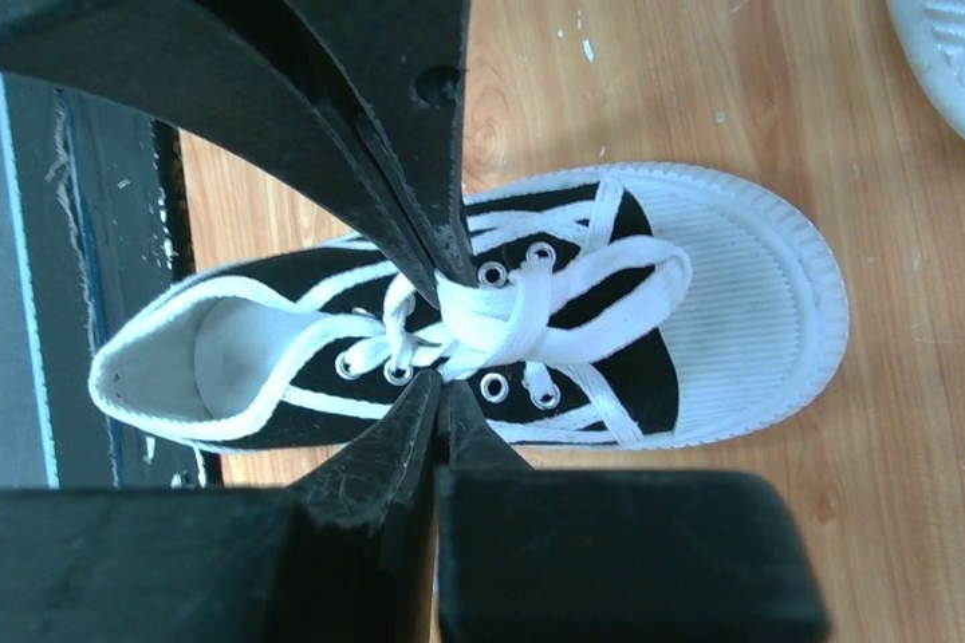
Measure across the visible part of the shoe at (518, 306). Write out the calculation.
True size ≈ 21.6 cm
Edges: (144, 309), (847, 304)
Size in the image = √((847 - 144)² + (309 - 304)²) = 703 px
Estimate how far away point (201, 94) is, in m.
0.073
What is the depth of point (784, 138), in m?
0.185
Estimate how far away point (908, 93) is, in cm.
17.2
